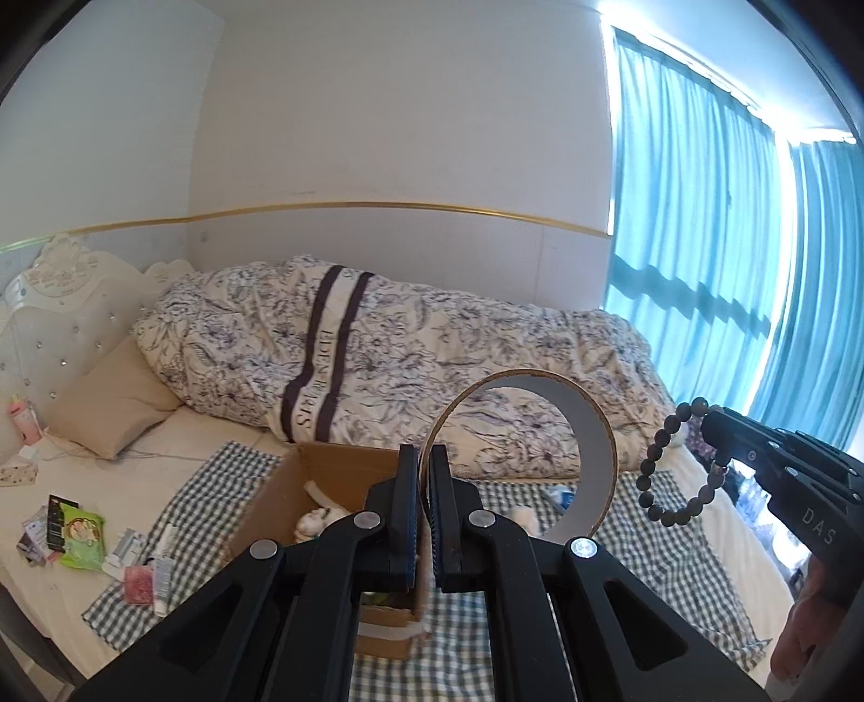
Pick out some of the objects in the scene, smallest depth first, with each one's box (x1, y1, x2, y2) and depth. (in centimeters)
- brown cardboard box: [226, 443, 431, 660], 52.4 cm
- floral duvet: [135, 256, 673, 478], 89.3 cm

